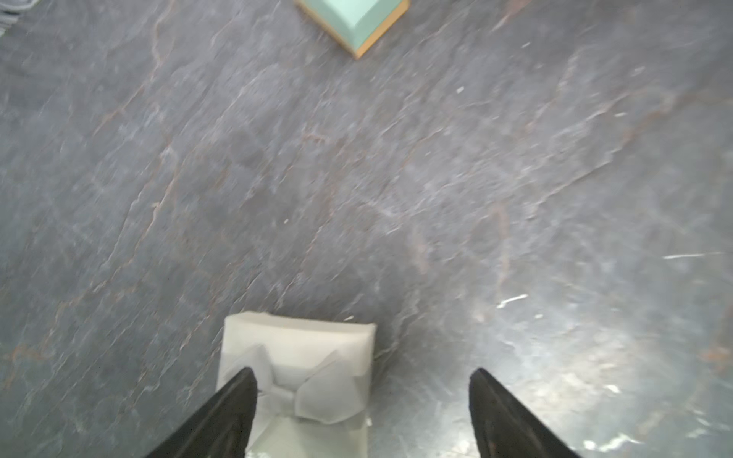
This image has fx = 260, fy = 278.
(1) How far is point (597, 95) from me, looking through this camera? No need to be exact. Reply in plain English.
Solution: The depth of point (597, 95) is 15 cm.
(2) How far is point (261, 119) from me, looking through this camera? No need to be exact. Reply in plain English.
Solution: The depth of point (261, 119) is 19 cm.
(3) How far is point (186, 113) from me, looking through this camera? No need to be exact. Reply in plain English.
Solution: The depth of point (186, 113) is 20 cm.
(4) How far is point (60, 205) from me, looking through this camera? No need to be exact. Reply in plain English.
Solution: The depth of point (60, 205) is 21 cm.
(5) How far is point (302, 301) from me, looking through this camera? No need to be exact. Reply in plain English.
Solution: The depth of point (302, 301) is 16 cm.
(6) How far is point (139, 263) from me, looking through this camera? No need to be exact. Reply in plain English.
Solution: The depth of point (139, 263) is 19 cm.
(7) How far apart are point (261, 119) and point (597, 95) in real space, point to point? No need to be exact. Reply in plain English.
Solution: Measured point to point, point (261, 119) and point (597, 95) are 21 cm apart.
